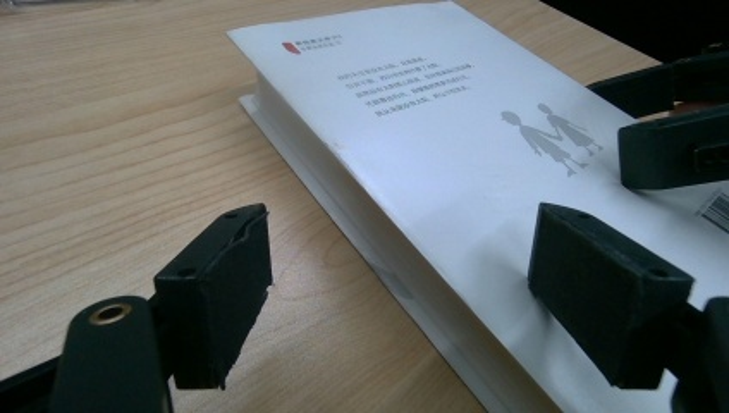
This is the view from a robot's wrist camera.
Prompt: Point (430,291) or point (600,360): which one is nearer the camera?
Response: Point (600,360).

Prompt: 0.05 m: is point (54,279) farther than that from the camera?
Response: Yes.

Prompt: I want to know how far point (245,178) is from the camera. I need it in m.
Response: Approximately 0.158 m.

